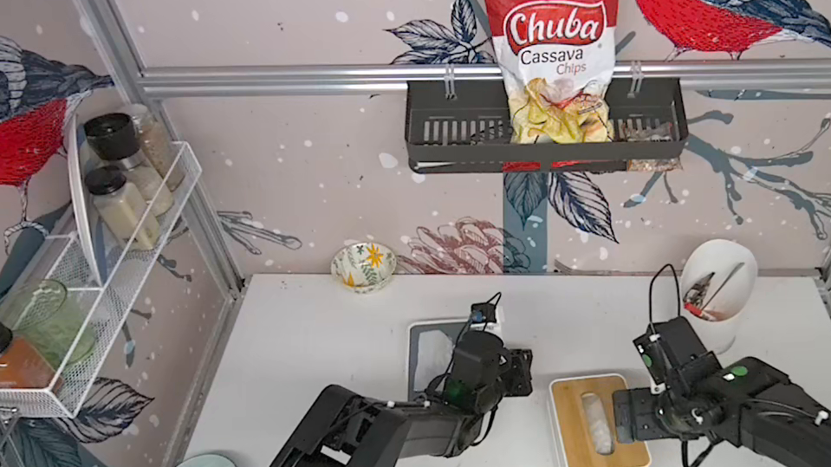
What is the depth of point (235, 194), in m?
1.118
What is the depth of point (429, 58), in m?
0.960
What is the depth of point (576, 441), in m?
0.882
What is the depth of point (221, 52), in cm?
92.8
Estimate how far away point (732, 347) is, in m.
1.099
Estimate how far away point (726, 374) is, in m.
0.627
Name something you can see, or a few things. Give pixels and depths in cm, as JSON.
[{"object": "floral ceramic bowl", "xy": [361, 267], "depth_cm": 122.3}, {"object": "green glass cup", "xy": [41, 314], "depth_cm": 71.3}, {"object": "red Chuba chips bag", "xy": [555, 30], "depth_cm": 81.1}, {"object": "aluminium horizontal frame bar", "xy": [780, 76], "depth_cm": 96.1}]
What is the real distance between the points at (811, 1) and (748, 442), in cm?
67.8
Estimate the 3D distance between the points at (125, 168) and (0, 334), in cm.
30.0
